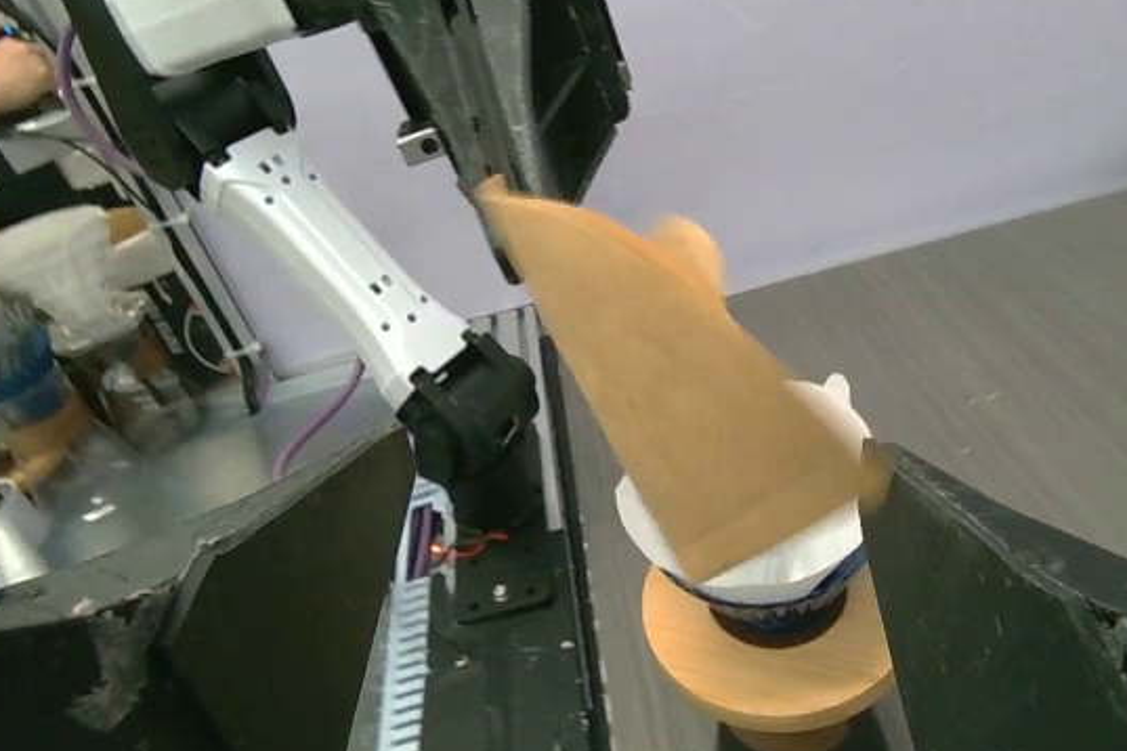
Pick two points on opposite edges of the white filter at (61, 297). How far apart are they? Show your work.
Real span ~ 11.5 cm
Opposite edges: (29, 221), (84, 348)
Span in pixels = sqrt((84 - 29)**2 + (348 - 221)**2) = 138 px
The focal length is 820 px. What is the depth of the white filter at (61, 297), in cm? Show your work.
Distance = focal length * real span / span in pixels = 820 * 11.5 / 138 = 68.3 cm
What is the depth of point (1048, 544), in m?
0.093
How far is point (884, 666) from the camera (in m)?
0.315
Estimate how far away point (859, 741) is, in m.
0.382
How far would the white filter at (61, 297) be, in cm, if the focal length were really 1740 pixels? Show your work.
Distance = focal length * real span / span in pixels = 1740 * 11.5 / 138 = 145.0 cm
